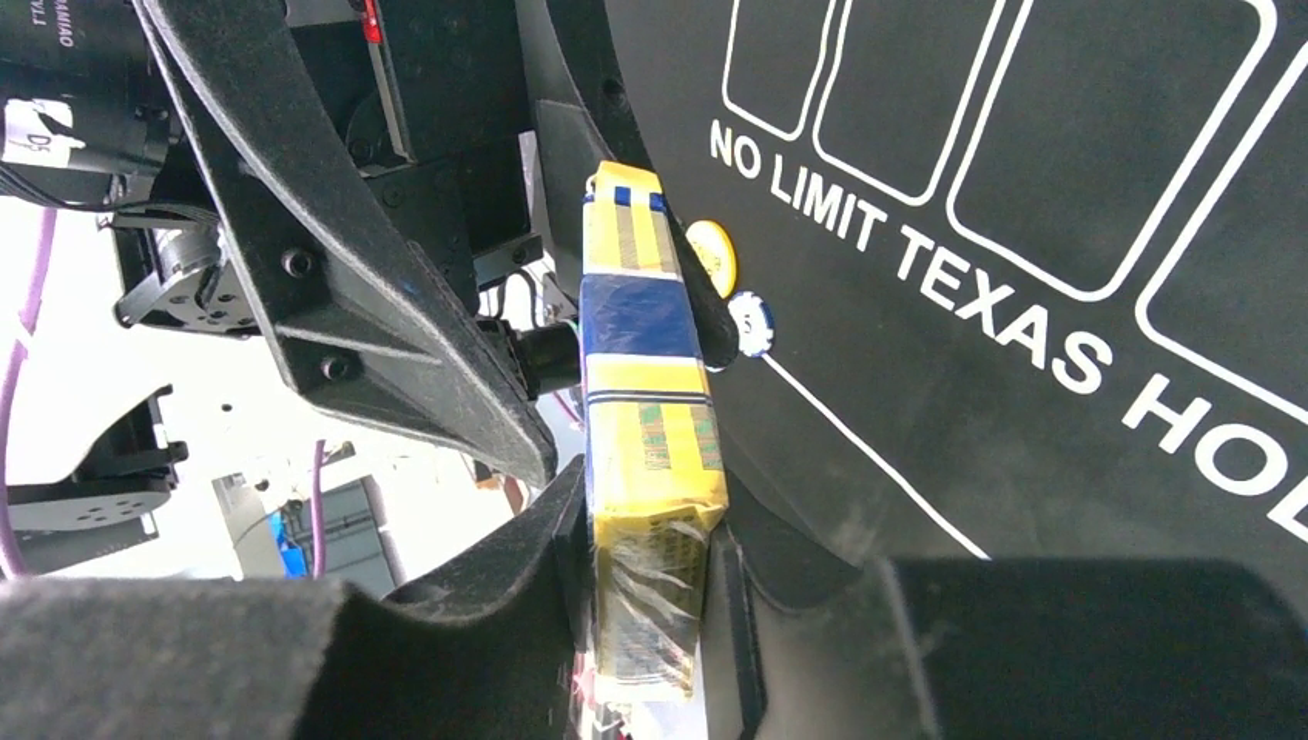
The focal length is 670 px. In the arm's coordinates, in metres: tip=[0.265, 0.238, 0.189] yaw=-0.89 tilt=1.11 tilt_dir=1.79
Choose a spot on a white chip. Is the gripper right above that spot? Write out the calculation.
White chip: at (756, 346)
Spot straight below the gripper: (1095, 319)
Offset right in the image ~ -0.178 m
Offset up in the image ~ -0.077 m
Image right, in the arm's axes = (cos(yaw), sin(yaw)) = (cos(-0.89), sin(-0.89)) = (0.629, -0.777)
Image up, in the arm's axes = (-sin(yaw), cos(yaw)) = (0.777, 0.629)
Move = offset right * image right + offset up * image up = -0.178 * (0.629, -0.777) + (-0.077) * (0.777, 0.629) = (-0.172, 0.090) m
New position = tip + move = (0.265, 0.238) + (-0.172, 0.090) = (0.093, 0.328) m
Distance to move = sqrt((-0.172)**2 + 0.090**2) = 0.194 m
Lined up (within 0.02 m)? 0.194 >= 0.02, so no
